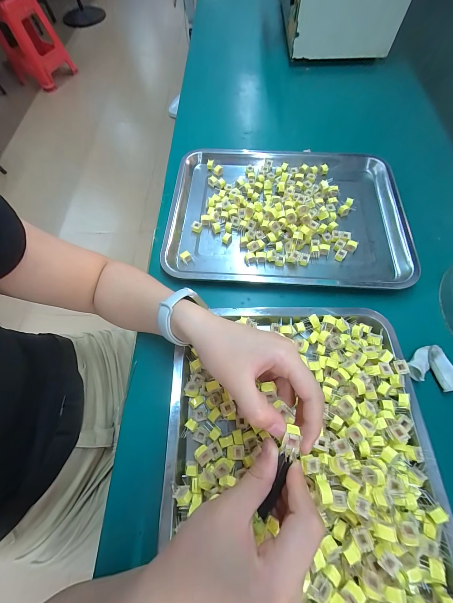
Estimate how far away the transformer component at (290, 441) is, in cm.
18.6
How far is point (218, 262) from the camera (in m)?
0.40
